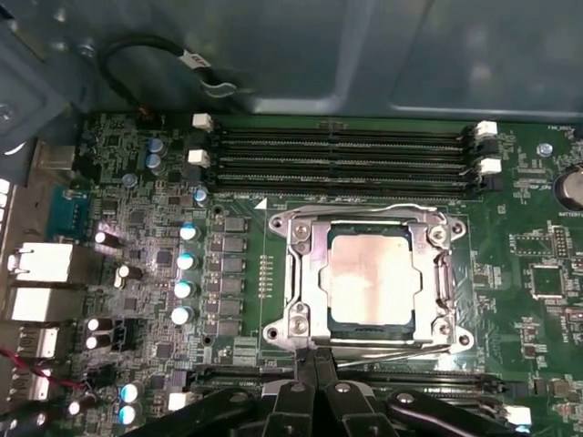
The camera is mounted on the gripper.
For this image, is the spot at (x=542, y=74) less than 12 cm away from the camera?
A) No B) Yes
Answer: A
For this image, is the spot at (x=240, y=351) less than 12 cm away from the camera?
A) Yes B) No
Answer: B
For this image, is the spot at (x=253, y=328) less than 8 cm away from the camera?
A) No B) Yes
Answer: A
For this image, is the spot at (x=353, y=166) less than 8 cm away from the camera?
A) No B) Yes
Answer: A
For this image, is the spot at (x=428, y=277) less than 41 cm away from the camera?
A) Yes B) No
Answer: A
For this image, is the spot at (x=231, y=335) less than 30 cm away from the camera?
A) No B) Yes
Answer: B
